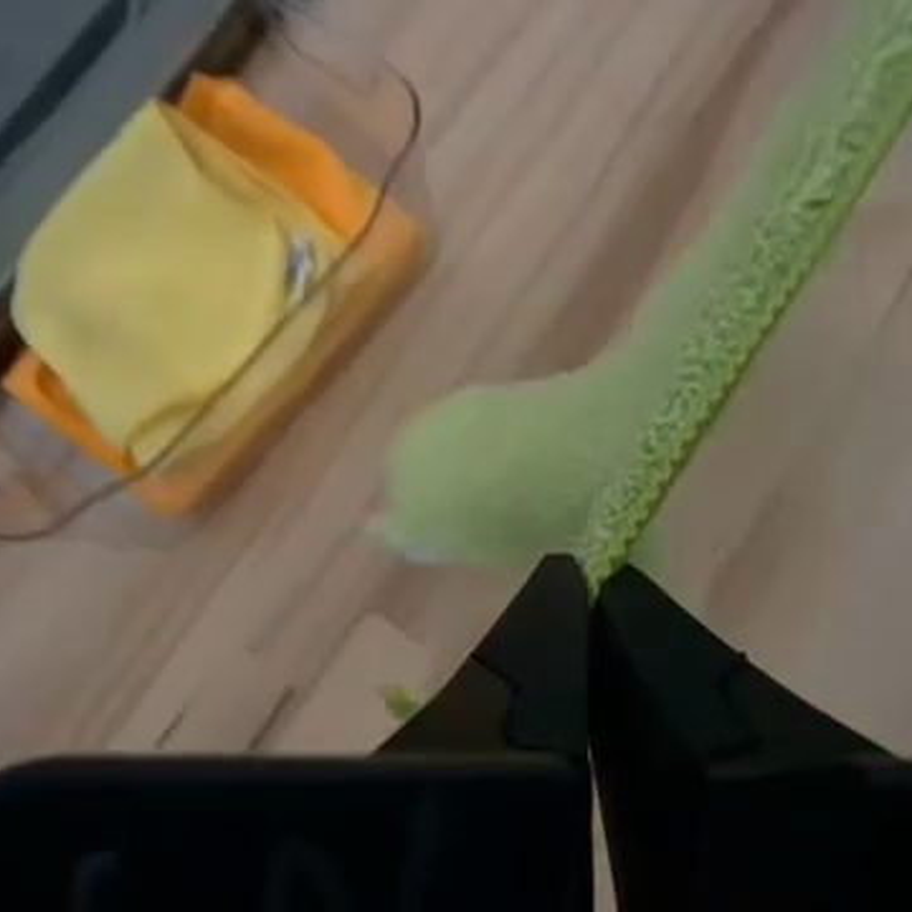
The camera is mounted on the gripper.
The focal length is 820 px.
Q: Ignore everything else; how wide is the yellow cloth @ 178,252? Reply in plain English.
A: Around 137 millimetres, I'd say.
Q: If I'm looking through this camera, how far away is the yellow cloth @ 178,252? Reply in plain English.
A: It's about 397 millimetres away.
